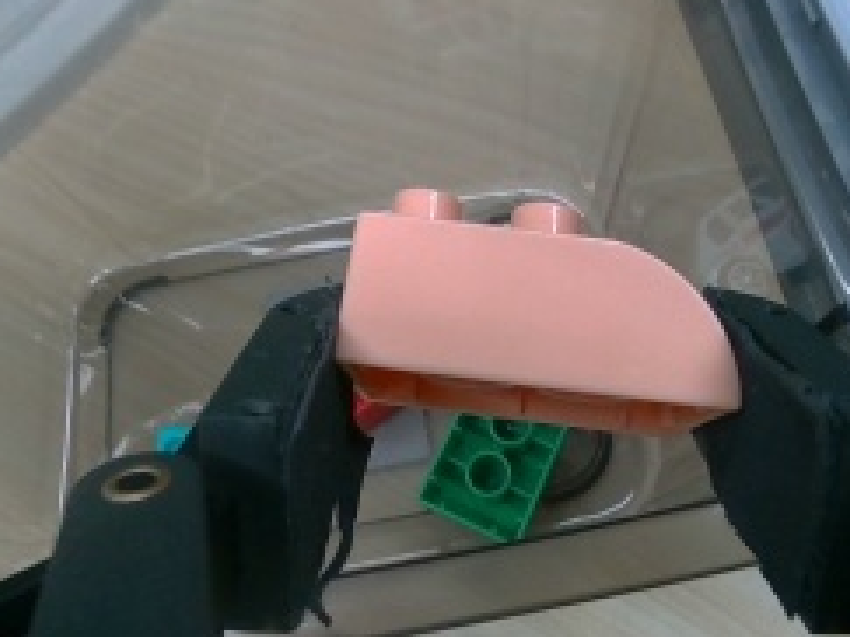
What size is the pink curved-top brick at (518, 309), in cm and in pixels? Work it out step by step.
Actual size: about 4.7 cm
Edges: (347, 289), (722, 334)
Size in pixels = sqrt((722 - 347)^2 + (334 - 289)^2) = 378 px
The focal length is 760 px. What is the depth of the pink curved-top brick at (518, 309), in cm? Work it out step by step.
Depth = focal length * actual size / size in pixels = 760 * 4.7 / 378 = 9.4 cm
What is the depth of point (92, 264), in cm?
29.1
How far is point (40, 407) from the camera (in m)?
0.270
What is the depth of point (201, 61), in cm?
22.1
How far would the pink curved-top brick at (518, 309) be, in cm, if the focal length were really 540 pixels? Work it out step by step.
Depth = focal length * actual size / size in pixels = 540 * 4.7 / 378 = 6.7 cm
